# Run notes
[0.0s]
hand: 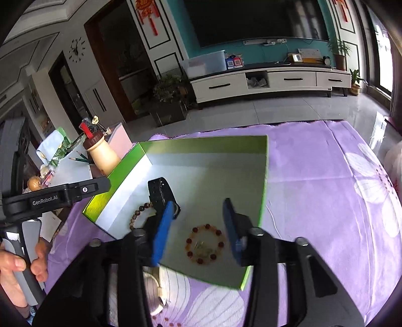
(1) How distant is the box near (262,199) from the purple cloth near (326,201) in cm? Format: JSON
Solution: {"estimate_cm": 13.7}
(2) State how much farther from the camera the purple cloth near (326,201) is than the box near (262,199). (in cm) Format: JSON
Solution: {"estimate_cm": 2.9}
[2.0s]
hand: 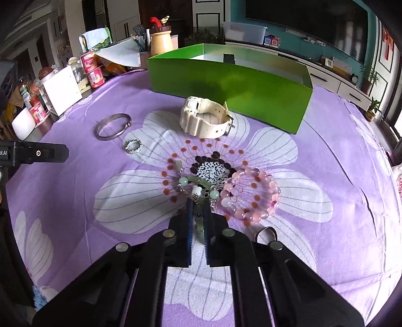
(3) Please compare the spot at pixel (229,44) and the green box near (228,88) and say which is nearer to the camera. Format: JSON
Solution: {"estimate": "green box near (228,88)"}
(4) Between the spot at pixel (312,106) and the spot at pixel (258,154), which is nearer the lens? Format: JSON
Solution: {"estimate": "spot at pixel (258,154)"}
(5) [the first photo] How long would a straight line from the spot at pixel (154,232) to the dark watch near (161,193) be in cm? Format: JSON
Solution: {"estimate_cm": 14.0}
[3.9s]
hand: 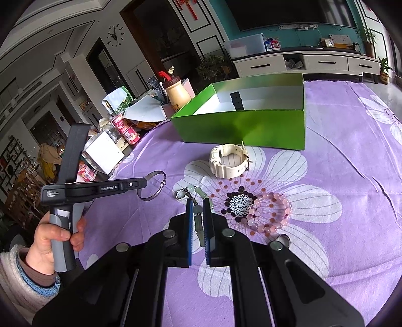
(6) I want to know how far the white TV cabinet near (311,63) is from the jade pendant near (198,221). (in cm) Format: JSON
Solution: {"estimate_cm": 194.8}
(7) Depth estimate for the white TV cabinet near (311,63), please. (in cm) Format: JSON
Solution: {"estimate_cm": 107.8}
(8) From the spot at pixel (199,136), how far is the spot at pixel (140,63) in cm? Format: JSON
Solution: {"estimate_cm": 283.5}
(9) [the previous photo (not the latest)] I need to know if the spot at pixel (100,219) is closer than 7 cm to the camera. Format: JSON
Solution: {"estimate": false}
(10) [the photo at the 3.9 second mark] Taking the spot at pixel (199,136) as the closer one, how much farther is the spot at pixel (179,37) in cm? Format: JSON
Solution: {"estimate_cm": 255.8}
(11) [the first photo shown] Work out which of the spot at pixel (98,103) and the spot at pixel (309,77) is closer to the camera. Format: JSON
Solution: {"estimate": "spot at pixel (309,77)"}
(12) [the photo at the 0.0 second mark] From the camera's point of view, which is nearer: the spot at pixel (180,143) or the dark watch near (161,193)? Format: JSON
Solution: {"estimate": "dark watch near (161,193)"}
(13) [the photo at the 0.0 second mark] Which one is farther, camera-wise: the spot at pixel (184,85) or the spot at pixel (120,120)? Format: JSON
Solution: {"estimate": "spot at pixel (120,120)"}
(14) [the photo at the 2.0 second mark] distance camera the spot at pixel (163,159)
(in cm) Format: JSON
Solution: {"estimate_cm": 16.7}
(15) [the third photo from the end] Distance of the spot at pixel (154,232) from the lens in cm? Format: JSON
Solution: {"estimate_cm": 7.8}
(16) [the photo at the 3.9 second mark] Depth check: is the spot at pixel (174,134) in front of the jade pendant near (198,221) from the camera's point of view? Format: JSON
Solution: {"estimate": false}
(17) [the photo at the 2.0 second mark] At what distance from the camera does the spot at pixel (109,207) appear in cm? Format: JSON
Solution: {"estimate_cm": 13.1}
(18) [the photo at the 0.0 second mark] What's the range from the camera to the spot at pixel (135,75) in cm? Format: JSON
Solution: {"estimate_cm": 281.4}
